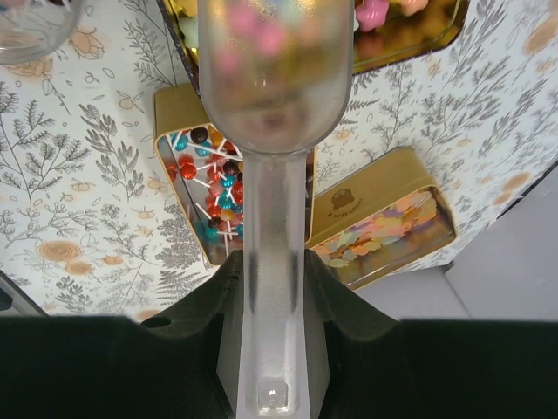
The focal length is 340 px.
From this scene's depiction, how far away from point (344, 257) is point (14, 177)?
0.405 meters

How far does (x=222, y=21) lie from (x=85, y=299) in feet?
1.563

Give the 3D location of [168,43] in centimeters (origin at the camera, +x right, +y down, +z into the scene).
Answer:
(-7.3, -11.3, 22.6)

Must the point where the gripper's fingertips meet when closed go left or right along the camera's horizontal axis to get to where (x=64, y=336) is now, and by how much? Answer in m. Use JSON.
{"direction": "left", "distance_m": 0.020}

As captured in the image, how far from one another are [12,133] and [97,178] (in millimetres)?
69

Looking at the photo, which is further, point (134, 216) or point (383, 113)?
point (134, 216)

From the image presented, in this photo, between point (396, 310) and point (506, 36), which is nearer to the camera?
point (506, 36)

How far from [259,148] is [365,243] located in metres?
0.428

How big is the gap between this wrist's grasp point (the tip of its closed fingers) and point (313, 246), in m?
0.232

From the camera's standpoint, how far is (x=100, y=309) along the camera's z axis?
1.601 feet

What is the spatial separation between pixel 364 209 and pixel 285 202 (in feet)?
0.881

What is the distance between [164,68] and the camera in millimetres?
239

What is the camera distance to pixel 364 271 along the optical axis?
1.718 feet

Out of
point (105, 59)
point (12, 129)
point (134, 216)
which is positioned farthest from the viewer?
point (134, 216)

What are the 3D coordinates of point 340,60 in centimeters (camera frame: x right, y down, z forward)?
(1.6, -4.0, 9.0)

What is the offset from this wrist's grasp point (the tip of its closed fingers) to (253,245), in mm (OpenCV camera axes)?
(-8, -8, -32)

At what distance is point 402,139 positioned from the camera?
36.2 centimetres

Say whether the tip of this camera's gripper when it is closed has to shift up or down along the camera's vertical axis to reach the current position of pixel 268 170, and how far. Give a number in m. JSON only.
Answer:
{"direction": "up", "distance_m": 0.032}

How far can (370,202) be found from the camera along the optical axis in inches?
14.26

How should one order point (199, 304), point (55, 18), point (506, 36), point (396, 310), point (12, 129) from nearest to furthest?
point (199, 304), point (55, 18), point (12, 129), point (506, 36), point (396, 310)

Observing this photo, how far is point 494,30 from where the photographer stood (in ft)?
0.928

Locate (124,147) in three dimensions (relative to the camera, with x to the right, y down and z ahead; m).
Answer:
(-0.128, -0.054, 0.282)

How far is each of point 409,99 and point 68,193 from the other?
1.063 feet

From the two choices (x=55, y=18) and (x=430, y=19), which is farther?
(x=430, y=19)

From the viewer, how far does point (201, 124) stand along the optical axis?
0.727 ft

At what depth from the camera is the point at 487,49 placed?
296 millimetres

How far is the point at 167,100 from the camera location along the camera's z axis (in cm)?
24.2
